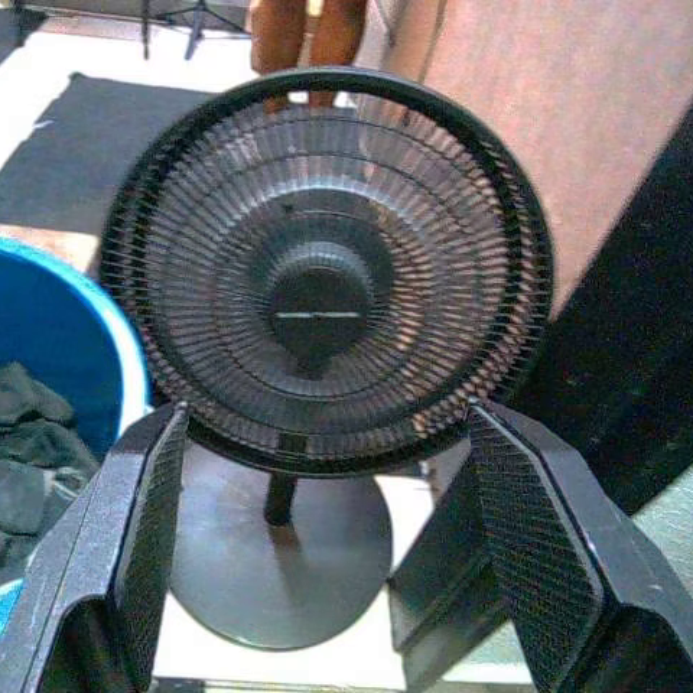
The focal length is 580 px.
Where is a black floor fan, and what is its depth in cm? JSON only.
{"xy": [328, 273], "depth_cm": 43.4}
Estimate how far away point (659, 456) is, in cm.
33.8
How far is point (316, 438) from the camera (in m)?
0.510
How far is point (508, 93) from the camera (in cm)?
69.8
